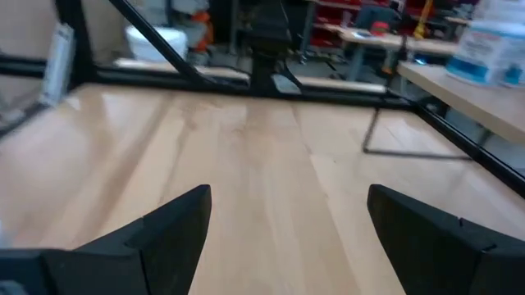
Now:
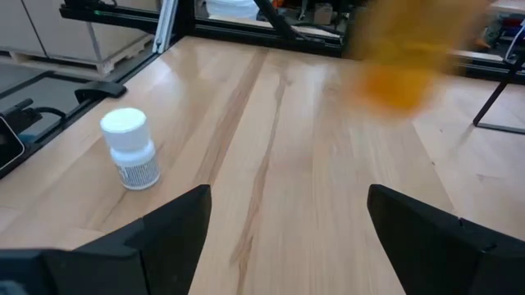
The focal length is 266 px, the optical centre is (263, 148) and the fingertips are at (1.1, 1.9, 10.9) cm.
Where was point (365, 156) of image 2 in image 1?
[262, 196]
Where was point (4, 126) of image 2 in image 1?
out of view
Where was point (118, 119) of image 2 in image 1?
out of view
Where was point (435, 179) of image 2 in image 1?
[328, 214]
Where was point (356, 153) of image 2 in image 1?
[253, 195]
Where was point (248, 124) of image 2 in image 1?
[143, 175]
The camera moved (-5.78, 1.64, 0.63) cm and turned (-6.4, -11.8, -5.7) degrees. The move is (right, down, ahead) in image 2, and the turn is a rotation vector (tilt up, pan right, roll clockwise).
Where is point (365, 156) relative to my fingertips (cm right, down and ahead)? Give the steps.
In image 1: (262, 196)
Lens distortion: small
With the camera's turn undone = (262, 196) rotated by (6.4, 11.8, 5.7) degrees = (314, 169)
Parallax in x = 314 − 365 = -51 px
Pixels from centre = 314 − 263 = 51 px
Depth = (focal length × move right − pixels from centre × move ahead) ÷ parallax = (266 × (-5.78) − 51 × 0.63) ÷ (-51) = (-1537.48 − 32.13) ÷ (-51) = -1569.61 ÷ (-51) = 30.8 cm
Right of the camera = (x − centre x) × depth ÷ focal length = (365 − 263) × 30.8 ÷ 266 = 11.8 cm
Down from the camera = (y − centre y) × depth ÷ focal length = (156 − 148) × 30.8 ÷ 266 = 0.9 cm
From the fingertips = (right, down, depth) − fingertips = (11.8, 0.9, 30.8) − (1.1, 1.9, 10.9) = (10.7, -1.0, 19.9) cm
Would closing now pinch that exact spot? no
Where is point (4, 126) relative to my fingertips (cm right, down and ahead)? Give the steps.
In image 1: out of view, so can't triangulate
Depth ≈ 23.0 cm
Right of the camera ≈ -22.7 cm
Down from the camera ≈ -1.9 cm
From the fingertips = (right, down, depth) − fingertips = (-22.7, -1.9, 23.0) − (1.1, 1.9, 10.9) = (-23.8, -3.8, 12.1) cm
Would closing now pinch that exact spot? no
